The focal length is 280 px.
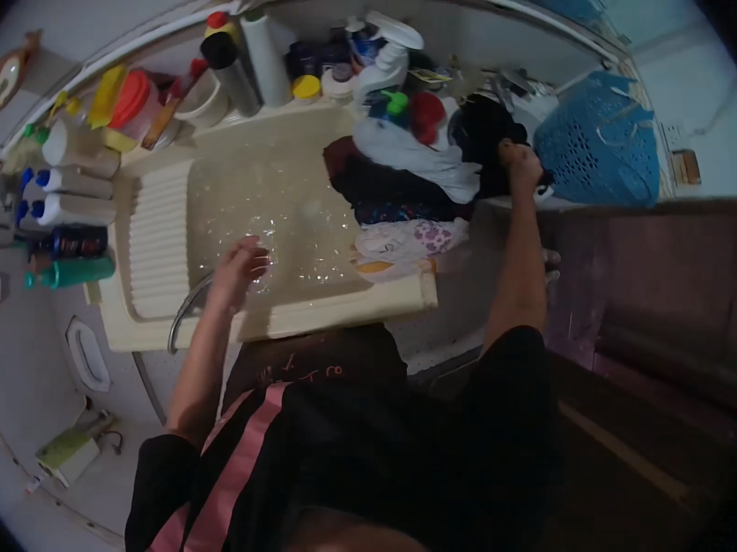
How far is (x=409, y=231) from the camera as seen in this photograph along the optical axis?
0.48 meters

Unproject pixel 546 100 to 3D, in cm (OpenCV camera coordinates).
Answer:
(56.3, -53.7, 62.1)

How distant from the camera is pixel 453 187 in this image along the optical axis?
0.47m

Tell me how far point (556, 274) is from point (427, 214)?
4.435 ft

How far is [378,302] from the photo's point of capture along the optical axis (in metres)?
0.56

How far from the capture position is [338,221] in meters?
0.63

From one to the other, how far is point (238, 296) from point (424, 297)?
354 millimetres

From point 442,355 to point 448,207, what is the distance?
1.08 m

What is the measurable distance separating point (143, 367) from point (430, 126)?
5.517 ft

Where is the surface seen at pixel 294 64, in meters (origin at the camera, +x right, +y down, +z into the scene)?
(-0.135, -0.403, 0.413)

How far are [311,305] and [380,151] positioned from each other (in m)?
0.32

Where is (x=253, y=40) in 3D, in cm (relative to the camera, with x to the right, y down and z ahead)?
(-16.9, -35.8, 28.9)

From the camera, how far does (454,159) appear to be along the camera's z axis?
466 millimetres

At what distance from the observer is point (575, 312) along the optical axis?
59.00 inches

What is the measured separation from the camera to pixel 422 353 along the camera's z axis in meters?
1.42

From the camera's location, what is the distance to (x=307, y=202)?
62.1cm

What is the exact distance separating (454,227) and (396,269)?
0.441 feet

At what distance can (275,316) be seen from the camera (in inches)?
21.41
